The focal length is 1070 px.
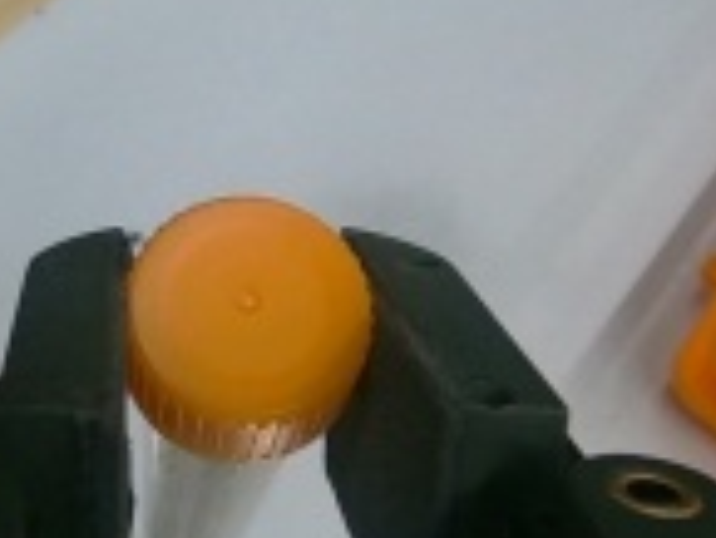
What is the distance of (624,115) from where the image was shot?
425 mm

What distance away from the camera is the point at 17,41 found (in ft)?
1.237

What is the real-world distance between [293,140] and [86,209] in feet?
0.261

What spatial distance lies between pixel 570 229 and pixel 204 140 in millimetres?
130

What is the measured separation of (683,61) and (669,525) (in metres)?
0.400

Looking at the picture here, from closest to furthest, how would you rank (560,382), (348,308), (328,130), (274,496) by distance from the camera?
(348,308), (274,496), (560,382), (328,130)

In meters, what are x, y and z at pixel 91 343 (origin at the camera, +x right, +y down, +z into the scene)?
(-0.021, 0.006, 0.082)

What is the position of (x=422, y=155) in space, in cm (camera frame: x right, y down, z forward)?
(2.1, -4.1, 39.3)

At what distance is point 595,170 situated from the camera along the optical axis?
16.09 inches

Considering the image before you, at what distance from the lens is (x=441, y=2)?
433 millimetres

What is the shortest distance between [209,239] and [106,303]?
0.035 feet

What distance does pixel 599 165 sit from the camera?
1.346 feet

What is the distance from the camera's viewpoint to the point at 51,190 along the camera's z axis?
0.350m

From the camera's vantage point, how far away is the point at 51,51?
378 millimetres

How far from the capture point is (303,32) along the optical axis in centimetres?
41.0

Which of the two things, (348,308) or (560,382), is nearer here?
(348,308)

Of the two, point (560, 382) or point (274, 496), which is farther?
point (560, 382)

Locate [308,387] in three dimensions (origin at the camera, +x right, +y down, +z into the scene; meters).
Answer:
(-0.004, 0.010, 0.090)

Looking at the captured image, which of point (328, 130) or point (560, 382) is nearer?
point (560, 382)

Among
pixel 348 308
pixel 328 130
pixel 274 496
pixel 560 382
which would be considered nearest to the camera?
pixel 348 308

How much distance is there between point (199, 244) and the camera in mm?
91

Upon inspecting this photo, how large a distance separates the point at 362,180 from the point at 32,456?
31.4 cm
